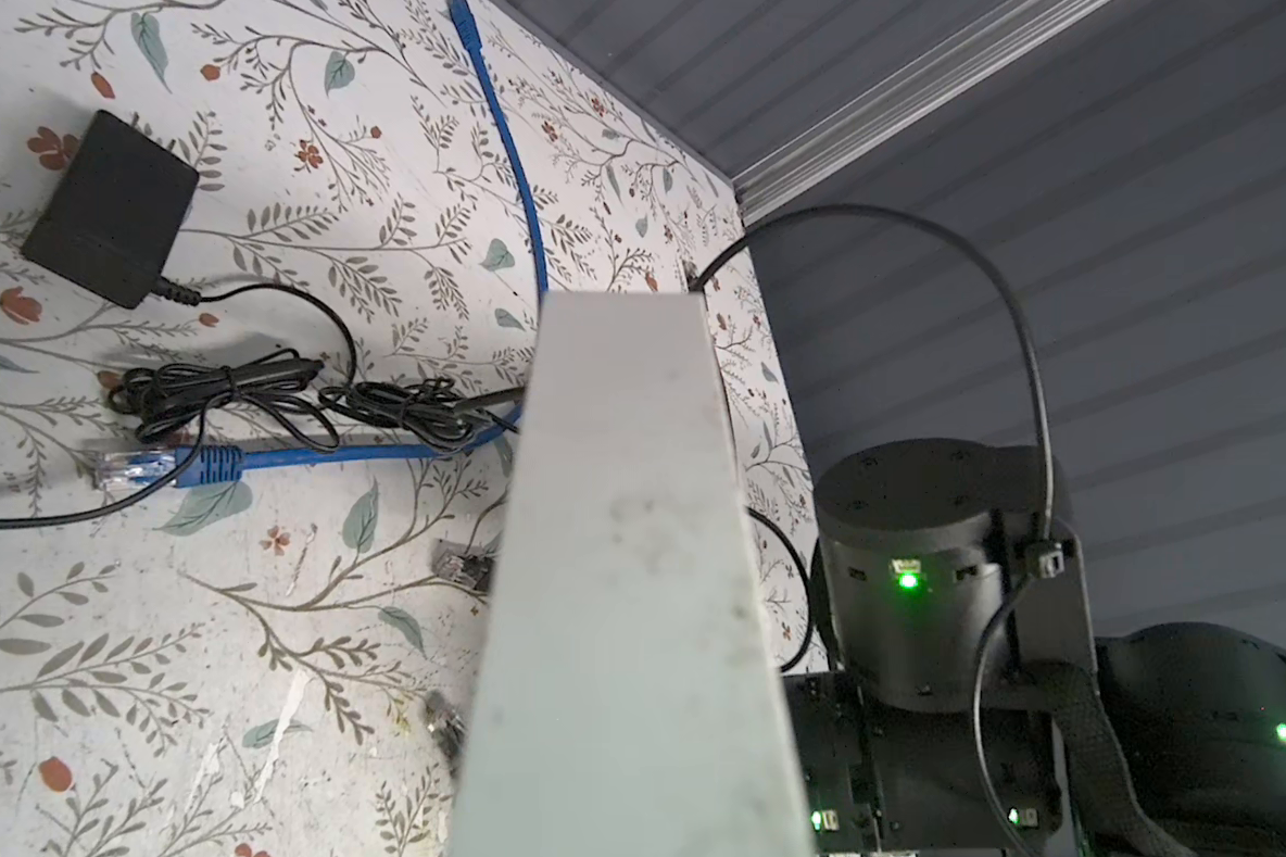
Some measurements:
The camera sees the black adapter at a depth of 23.7 centimetres.
A ruler laid along the black adapter would read about 5.4 centimetres.
